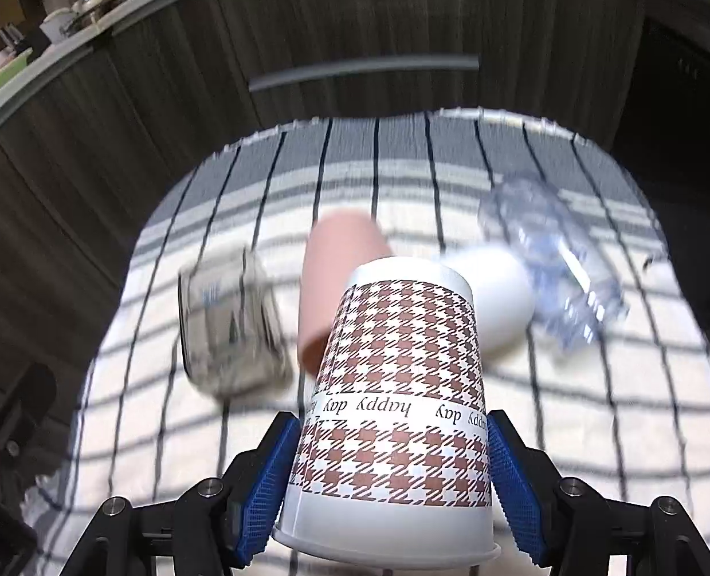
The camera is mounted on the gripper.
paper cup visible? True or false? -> true
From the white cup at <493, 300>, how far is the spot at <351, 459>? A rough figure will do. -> 14cm
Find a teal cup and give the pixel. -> not found
